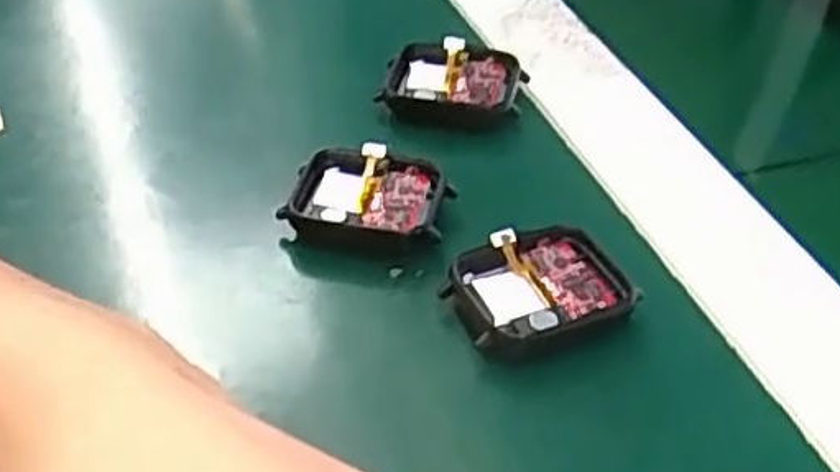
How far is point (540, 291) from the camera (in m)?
0.27
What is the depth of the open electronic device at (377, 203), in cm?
29.9
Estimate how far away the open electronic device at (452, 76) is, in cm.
34.3
